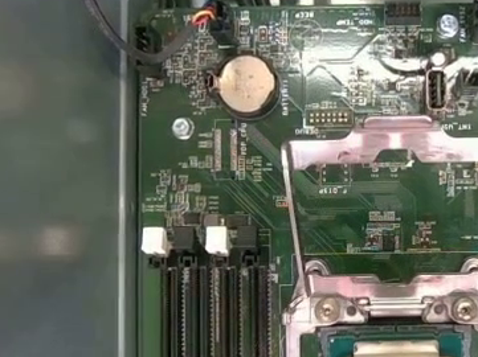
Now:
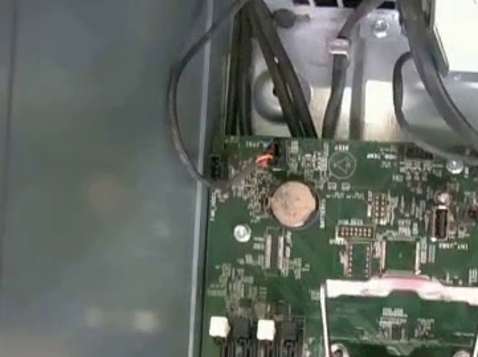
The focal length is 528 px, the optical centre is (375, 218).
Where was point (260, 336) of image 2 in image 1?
[210, 249]
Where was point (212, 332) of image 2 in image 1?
[147, 250]
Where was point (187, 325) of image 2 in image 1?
[114, 246]
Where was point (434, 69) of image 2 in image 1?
out of view
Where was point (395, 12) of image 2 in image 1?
out of view
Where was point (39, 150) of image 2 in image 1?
out of view
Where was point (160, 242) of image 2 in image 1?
[62, 114]
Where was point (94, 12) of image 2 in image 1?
out of view
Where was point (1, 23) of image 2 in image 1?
out of view
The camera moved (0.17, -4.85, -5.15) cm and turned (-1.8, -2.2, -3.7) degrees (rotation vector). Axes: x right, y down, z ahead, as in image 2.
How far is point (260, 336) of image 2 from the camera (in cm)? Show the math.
Match in image 1: (210, 249)
Lens distortion: small
With the camera's turn undone = (210, 249) rotated by (1.8, 2.2, 3.7) degrees = (231, 222)
Parallax in y = 222 − 336 = -114 px
Pixels from centre = 222 − 218 = 4 px
Depth = (focal length × move down − pixels from centre × move ahead) / parallax = (528 × (-4.85) − 4 × (-5.15)) / (-114) = (-2560.8 − (-20.6)) / (-114) = -2540.2 / (-114) = 22.3 cm
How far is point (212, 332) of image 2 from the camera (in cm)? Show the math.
Match in image 1: (147, 250)
Lens distortion: small
With the camera's turn undone = (147, 250) rotated by (1.8, 2.2, 3.7) degrees = (170, 219)
Parallax in y = 219 − 332 = -113 px
Pixels from centre = 219 − 218 = 1 px
Depth = (focal length × move down − pixels from centre × move ahead) / parallax = (528 × (-4.85) − 1 × (-5.15)) / (-113) = (-2560.8 − (-5.15)) / (-113) = -2555.65 / (-113) = 22.6 cm
